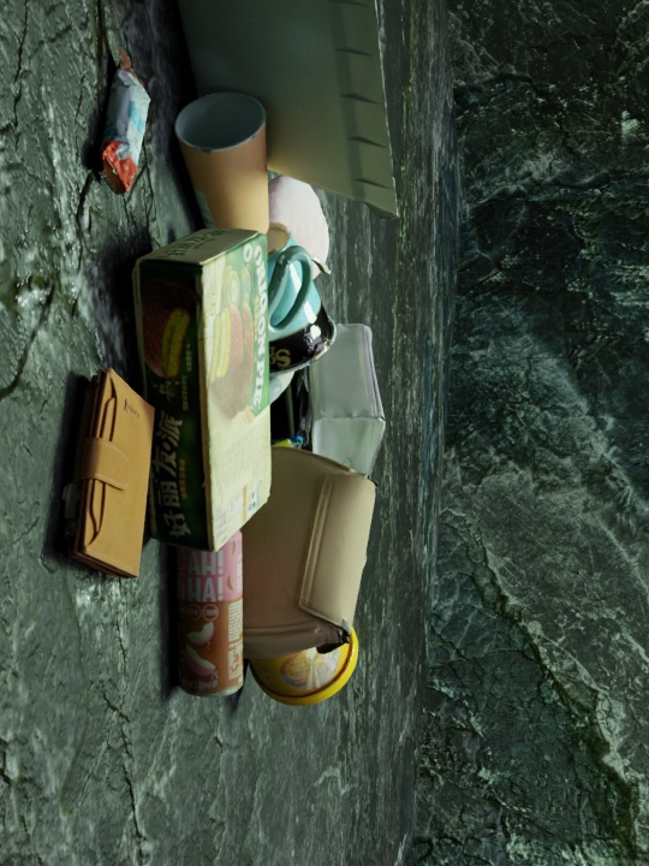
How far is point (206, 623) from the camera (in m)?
0.930
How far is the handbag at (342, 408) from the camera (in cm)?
132.5
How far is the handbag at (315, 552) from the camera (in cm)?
105.5
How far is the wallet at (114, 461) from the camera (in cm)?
78.4
